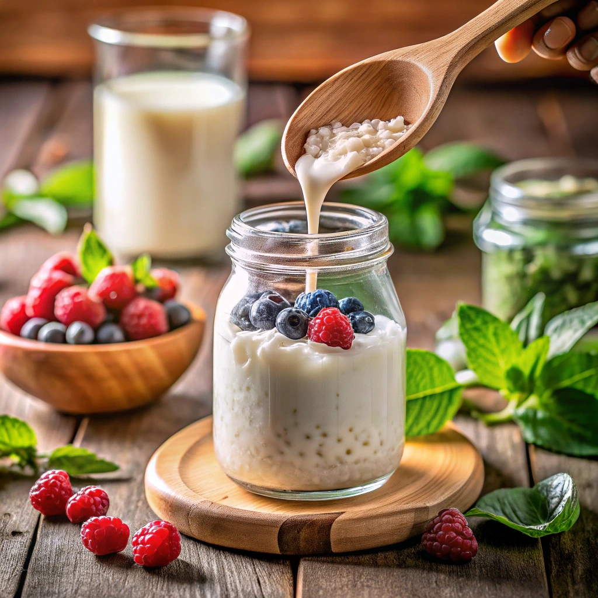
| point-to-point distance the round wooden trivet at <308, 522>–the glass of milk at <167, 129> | 0.388 metres. |
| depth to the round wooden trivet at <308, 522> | 0.550 metres. |
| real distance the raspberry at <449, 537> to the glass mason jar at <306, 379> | 0.084 metres. |
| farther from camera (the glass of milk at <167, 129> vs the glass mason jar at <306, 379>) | The glass of milk. |
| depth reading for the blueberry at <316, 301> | 0.552 metres. |
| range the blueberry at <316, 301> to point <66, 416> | 0.184 metres. |
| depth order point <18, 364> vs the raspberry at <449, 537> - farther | Point <18, 364>. |
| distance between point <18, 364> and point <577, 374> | 0.258 metres. |
